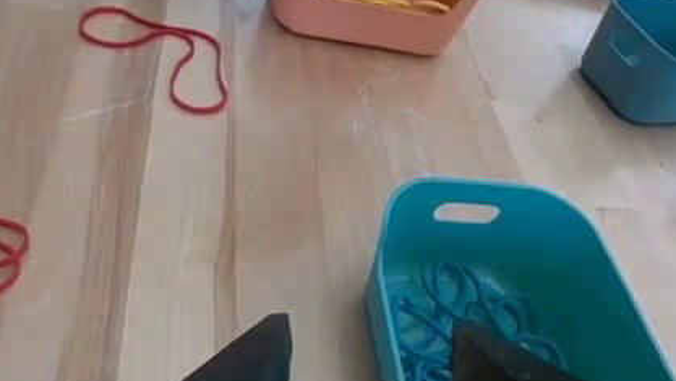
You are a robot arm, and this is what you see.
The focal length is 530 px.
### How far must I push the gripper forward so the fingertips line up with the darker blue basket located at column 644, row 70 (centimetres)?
About 31.5 centimetres

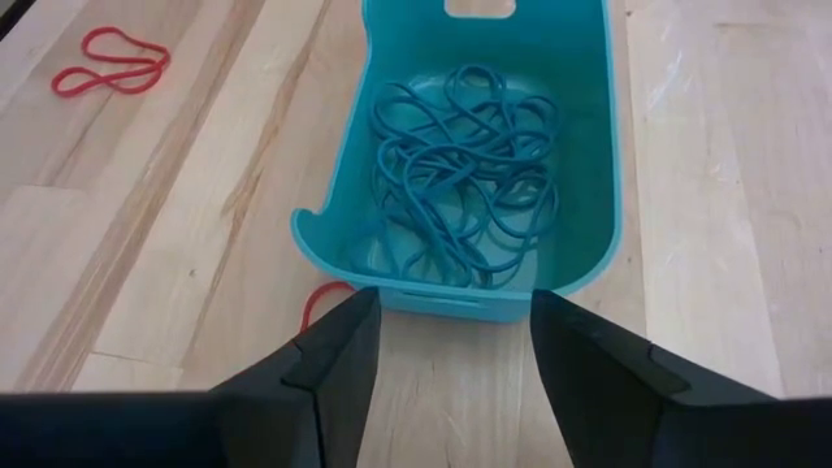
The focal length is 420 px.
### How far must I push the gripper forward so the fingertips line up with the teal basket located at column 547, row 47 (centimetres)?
About 12.6 centimetres

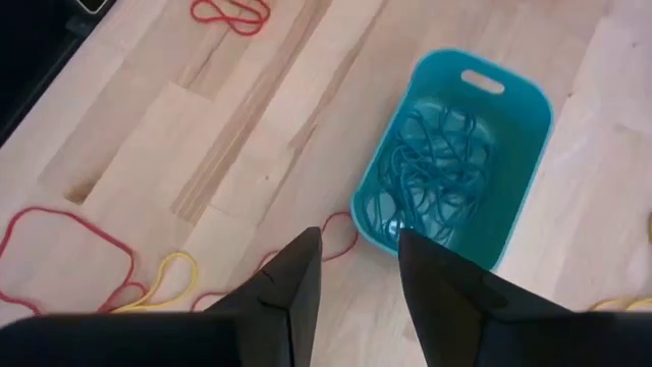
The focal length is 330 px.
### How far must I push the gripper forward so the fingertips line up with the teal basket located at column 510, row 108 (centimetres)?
About 16.3 centimetres

